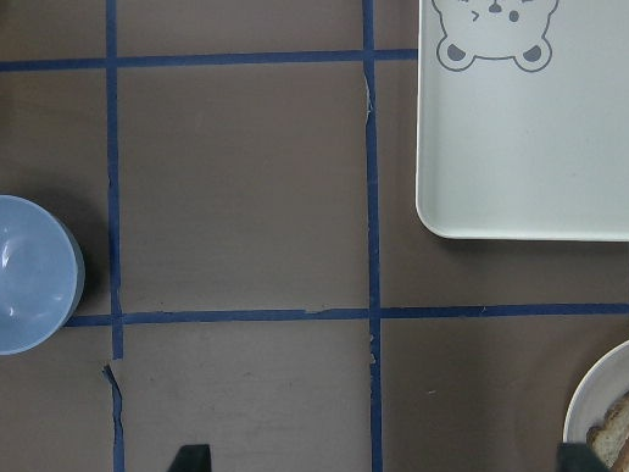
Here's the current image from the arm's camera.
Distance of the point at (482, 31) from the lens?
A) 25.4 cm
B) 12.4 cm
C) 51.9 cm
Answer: C
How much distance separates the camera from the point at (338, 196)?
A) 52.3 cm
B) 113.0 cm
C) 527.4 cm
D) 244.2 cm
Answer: A
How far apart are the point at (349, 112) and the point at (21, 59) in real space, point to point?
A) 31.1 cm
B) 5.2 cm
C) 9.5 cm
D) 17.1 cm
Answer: A
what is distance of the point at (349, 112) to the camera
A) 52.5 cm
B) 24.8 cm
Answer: A
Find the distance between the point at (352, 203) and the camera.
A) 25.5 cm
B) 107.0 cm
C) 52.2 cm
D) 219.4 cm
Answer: C
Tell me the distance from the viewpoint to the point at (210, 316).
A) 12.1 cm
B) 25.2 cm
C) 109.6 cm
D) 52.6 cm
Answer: D
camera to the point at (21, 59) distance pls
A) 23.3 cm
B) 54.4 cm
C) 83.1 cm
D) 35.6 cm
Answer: B
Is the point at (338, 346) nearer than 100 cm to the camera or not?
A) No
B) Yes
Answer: B
